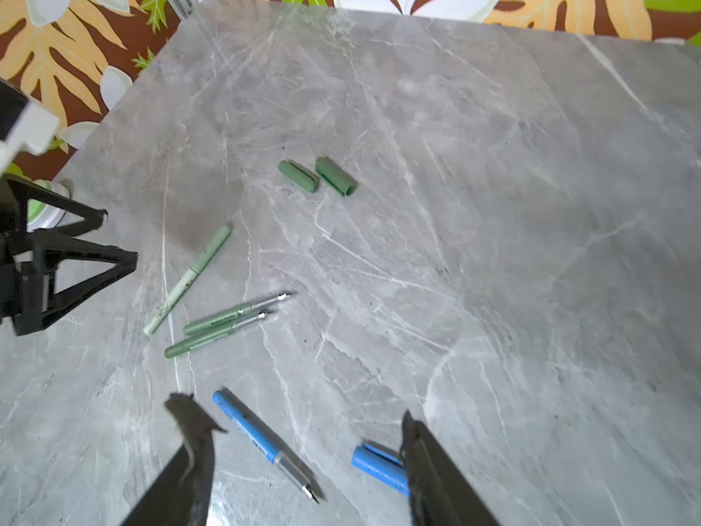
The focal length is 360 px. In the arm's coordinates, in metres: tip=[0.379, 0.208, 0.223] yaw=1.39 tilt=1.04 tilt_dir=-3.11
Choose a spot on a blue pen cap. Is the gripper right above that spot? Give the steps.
Blue pen cap: at (371, 460)
Spot straight below the gripper: (400, 456)
Error right in the picture ~ -0.020 m
Error up in the picture ~ -0.003 m
Picture right, in the arm's axes = (cos(yaw), sin(yaw)) = (cos(1.39), sin(1.39)) = (0.180, 0.984)
Picture up, in the arm's axes = (-sin(yaw), cos(yaw)) = (-0.984, 0.180)
Move = error right * picture right + error up * picture up = -0.020 * (0.180, 0.984) + (-0.003) * (-0.984, 0.180) = (-0.001, -0.020) m
Goal = tip + move = (0.379, 0.208) + (-0.001, -0.020) = (0.378, 0.188) m
Length of the move = sqrt((-0.001)**2 + (-0.020)**2) = 0.02002 m
Lined up (within 0.02 m)? 0.02002 >= 0.02, so no
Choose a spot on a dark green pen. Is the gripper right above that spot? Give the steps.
Dark green pen: at (239, 311)
Spot straight below the gripper: (400, 456)
Error right in the picture ~ -0.138 m
Error up in the picture ~ 0.119 m
Picture right, in the arm's axes = (cos(yaw), sin(yaw)) = (cos(1.39), sin(1.39)) = (0.180, 0.984)
Picture up, in the arm's axes = (-sin(yaw), cos(yaw)) = (-0.984, 0.180)
Move = error right * picture right + error up * picture up = -0.138 * (0.180, 0.984) + 0.119 * (-0.984, 0.180) = (-0.142, -0.114) m
Goal = tip + move = (0.379, 0.208) + (-0.142, -0.114) = (0.237, 0.094) m
Length of the move = sqrt((-0.142)**2 + (-0.114)**2) = 0.182 m
Lined up (within 0.02 m)? 0.182 >= 0.02, so no
